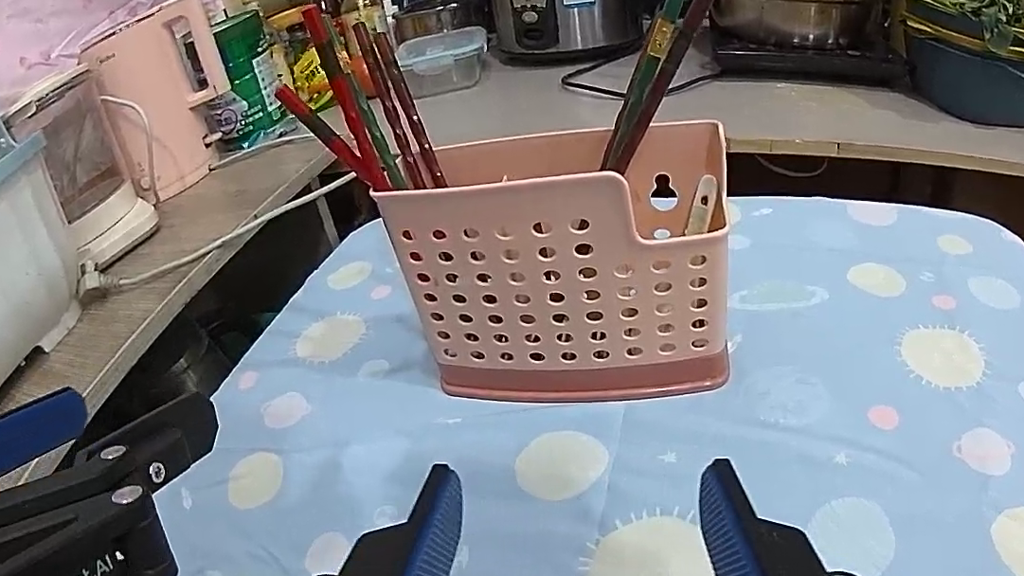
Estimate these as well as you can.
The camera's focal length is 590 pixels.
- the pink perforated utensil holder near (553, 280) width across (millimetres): 179
